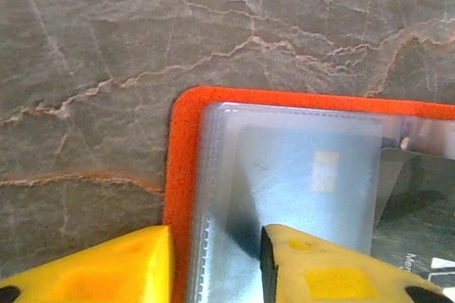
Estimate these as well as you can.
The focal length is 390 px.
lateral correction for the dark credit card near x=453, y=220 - Right by 6.4 centimeters
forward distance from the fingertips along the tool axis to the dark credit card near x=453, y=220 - 1.2 centimeters
